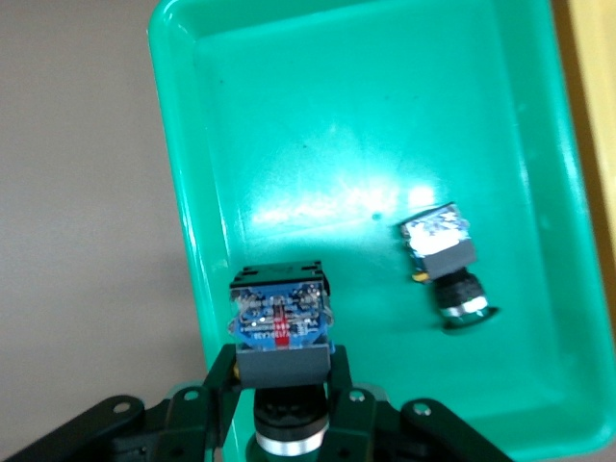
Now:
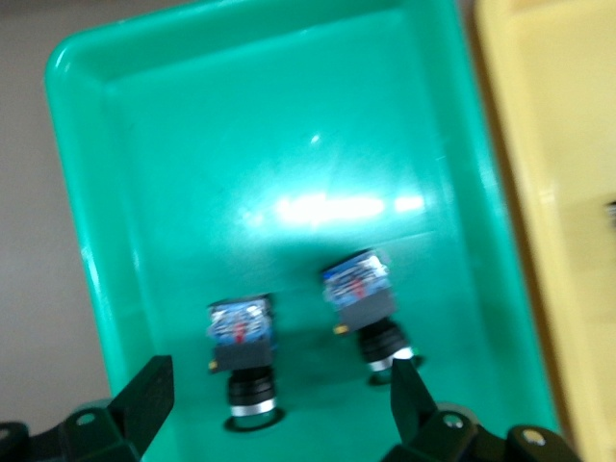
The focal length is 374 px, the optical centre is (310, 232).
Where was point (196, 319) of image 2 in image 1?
hidden
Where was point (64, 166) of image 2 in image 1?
[165, 113]
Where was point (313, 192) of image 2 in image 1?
[393, 151]
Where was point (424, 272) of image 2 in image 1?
[494, 232]
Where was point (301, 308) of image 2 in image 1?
[377, 260]
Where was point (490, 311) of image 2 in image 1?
[556, 269]
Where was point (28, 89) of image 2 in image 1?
[124, 41]
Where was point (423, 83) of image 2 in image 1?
[502, 53]
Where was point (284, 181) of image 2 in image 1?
[366, 140]
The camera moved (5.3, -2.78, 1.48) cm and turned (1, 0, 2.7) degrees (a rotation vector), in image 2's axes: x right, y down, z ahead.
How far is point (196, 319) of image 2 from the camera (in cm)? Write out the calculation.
In image 1: hidden, so can't triangulate
Depth by eye ~ 24.7 cm
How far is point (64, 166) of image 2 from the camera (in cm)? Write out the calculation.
In image 1: (165, 113)
Lens distortion: small
Corrected for the turn = (165, 113) rotated by (-1, 0, -2.7) degrees = (160, 127)
Disparity in x = 160 - 64 = 96 px
Pixels from centre = 160 - 310 = -150 px
Depth = (focal length * move right - pixels from centre * move ahead) / disparity = (374 * 5.3 - (-150) * 1.48) / 96 = (1982.2 - (-222)) / 96 = 2204.2 / 96 = 23.0 cm
